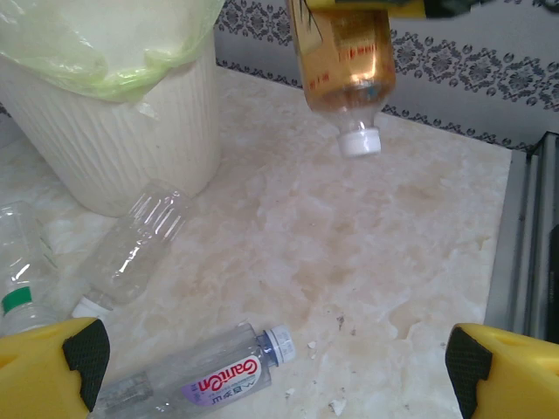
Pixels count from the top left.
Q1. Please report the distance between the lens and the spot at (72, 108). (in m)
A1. 0.301 m

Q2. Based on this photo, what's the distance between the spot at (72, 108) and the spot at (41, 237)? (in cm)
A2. 16.6 cm

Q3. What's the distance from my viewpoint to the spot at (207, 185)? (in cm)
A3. 47.9 cm

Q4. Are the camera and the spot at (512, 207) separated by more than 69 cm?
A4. no

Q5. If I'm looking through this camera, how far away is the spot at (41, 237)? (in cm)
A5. 38.0 cm

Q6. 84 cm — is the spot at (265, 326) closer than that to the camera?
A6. yes

